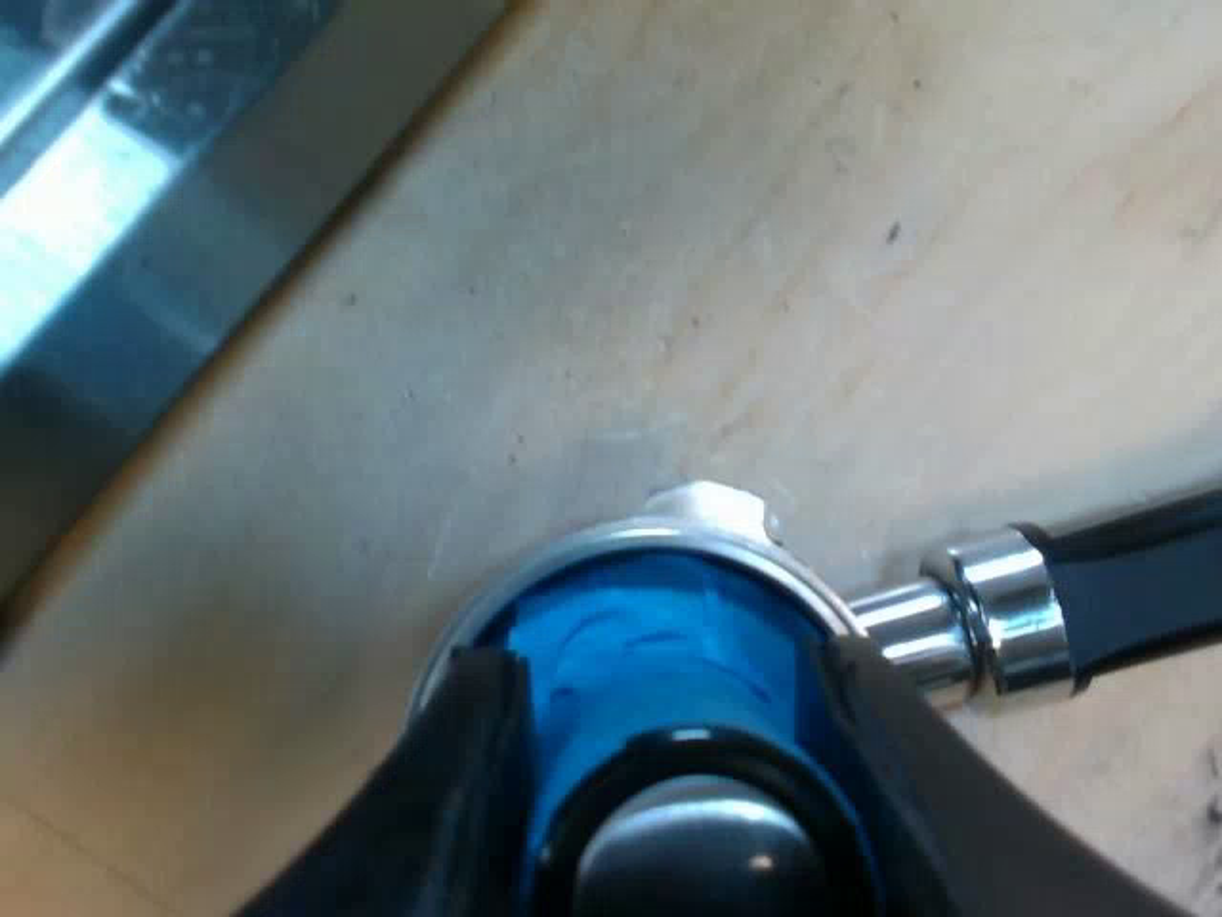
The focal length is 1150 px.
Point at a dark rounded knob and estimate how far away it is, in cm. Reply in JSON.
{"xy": [688, 849], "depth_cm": 8.3}
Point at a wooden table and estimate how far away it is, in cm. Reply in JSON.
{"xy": [764, 289], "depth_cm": 17.7}
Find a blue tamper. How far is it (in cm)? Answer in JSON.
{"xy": [611, 650], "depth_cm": 12.9}
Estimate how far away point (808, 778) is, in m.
0.09
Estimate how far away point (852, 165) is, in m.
0.18
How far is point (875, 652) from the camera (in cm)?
11.4
